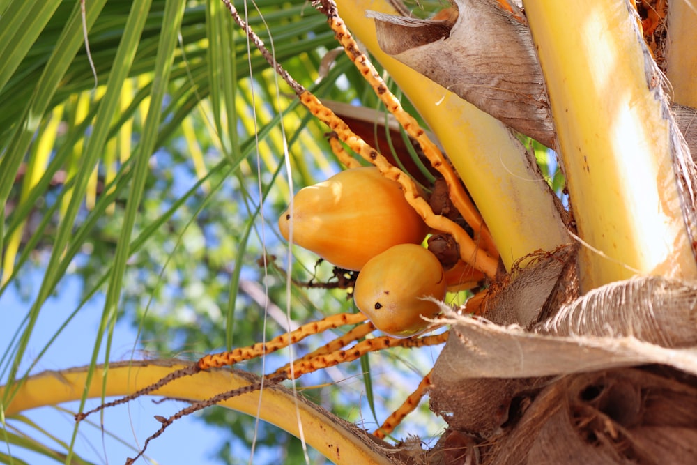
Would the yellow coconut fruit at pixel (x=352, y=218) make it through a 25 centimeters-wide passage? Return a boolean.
true

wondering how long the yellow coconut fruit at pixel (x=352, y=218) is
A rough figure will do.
approx. 19 centimeters

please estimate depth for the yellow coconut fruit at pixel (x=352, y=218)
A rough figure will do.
approx. 153 centimeters

